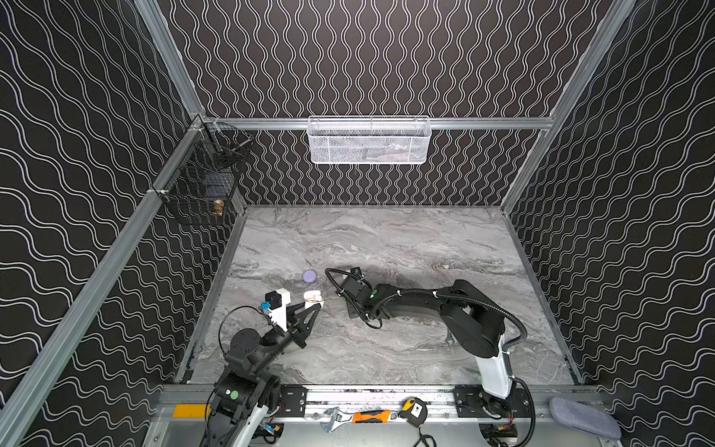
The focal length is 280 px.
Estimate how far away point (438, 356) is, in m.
0.845
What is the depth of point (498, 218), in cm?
118.8
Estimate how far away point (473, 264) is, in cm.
104.6
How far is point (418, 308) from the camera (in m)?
0.577
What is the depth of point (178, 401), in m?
0.779
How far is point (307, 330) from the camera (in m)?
0.675
